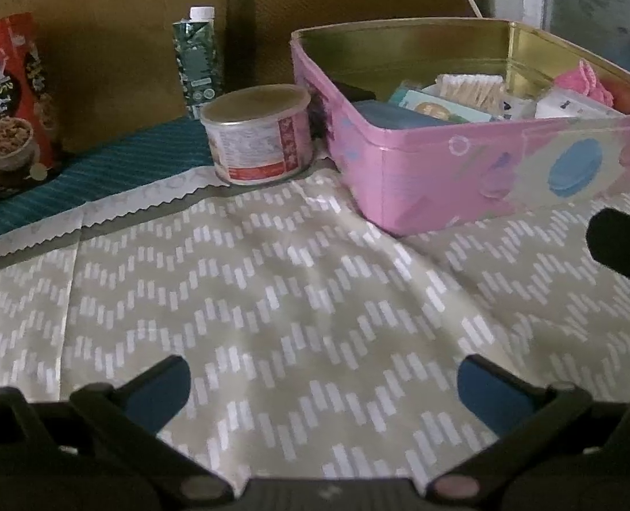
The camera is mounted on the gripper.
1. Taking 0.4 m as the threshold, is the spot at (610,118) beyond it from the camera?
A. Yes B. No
B
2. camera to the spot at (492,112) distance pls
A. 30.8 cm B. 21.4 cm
A
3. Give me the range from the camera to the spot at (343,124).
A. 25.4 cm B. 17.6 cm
A
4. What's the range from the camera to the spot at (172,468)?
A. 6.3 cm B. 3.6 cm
A
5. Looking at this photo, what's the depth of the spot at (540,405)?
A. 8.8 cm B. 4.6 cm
A
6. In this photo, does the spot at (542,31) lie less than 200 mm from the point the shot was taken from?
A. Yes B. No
B
